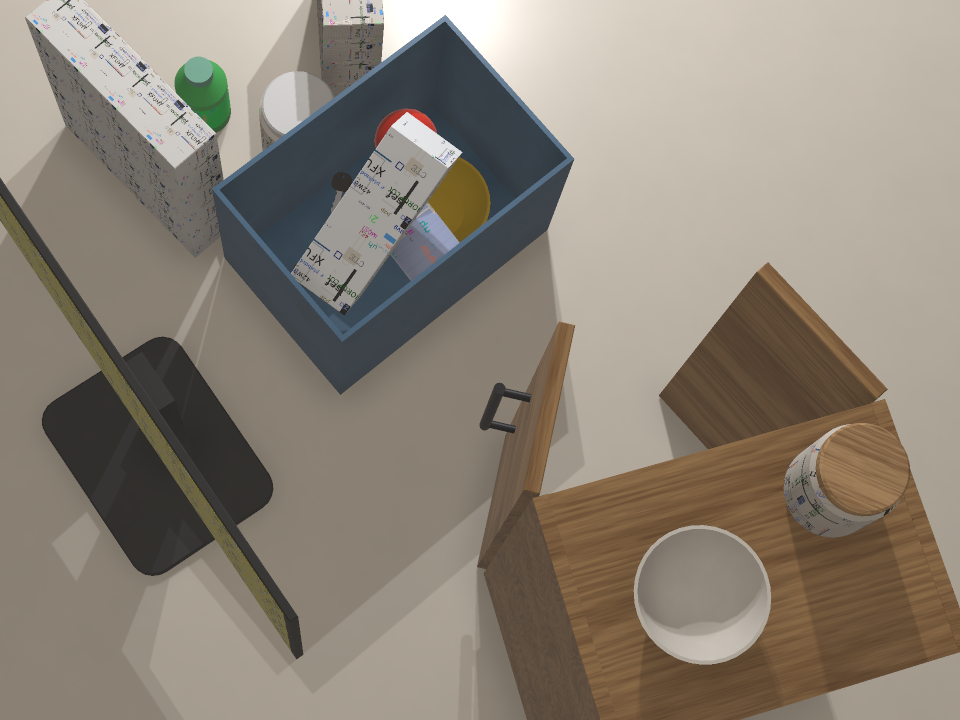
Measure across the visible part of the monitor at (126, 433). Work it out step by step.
Real size ≈ 16.8 cm
Edges: (71, 471), (204, 380)
Size in pixels = √((204 - 71)² + (471 - 380)²) = 161 px
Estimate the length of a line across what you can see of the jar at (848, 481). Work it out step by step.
Real size ≈ 7.4 cm
Edges: (819, 439), (874, 520)
Size in pixels = √((874 - 819)² + (520 - 439)²) = 98 px
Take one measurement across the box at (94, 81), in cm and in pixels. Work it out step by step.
Real size ≈ 26.6 cm
Edges: (28, 14), (214, 204)
Size in pixels = √((214 - 28)² + (204 - 14)²) = 266 px
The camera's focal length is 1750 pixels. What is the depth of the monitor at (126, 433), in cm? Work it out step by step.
Depth = focal length · real size / size in pixels = 1750 · 16.8 / 161 = 182.6 cm
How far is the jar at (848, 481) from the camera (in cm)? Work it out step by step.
Depth = focal length · real size / size in pixels = 1750 · 7.4 / 98 = 132.1 cm
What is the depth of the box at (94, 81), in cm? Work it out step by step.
Depth = focal length · real size / size in pixels = 1750 · 26.6 / 266 = 175.0 cm
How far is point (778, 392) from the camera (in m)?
1.633
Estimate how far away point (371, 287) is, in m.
1.926
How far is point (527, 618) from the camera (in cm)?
162.7
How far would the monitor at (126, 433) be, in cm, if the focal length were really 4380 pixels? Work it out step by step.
Depth = focal length · real size / size in pixels = 4380 · 16.8 / 161 = 457.0 cm
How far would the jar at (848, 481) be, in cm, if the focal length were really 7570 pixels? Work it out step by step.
Depth = focal length · real size / size in pixels = 7570 · 7.4 / 98 = 571.6 cm
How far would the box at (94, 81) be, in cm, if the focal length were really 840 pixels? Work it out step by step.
Depth = focal length · real size / size in pixels = 840 · 26.6 / 266 = 84.0 cm
